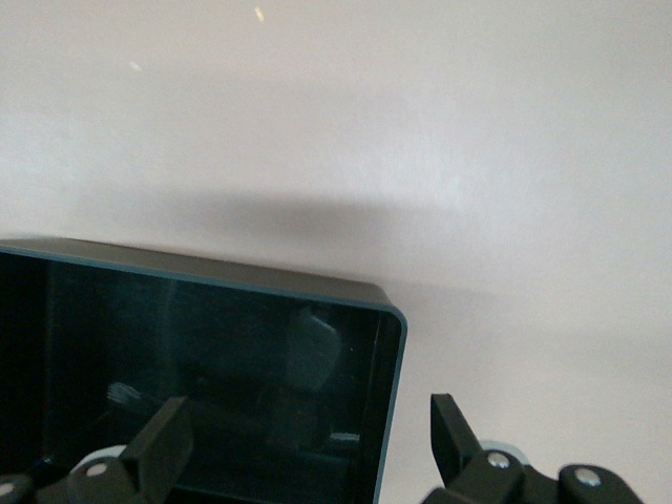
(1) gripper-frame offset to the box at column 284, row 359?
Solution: Shift 3.4 cm to the left, 5.1 cm down and 17.6 cm forward.
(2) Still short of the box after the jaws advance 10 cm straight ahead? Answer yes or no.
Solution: Yes
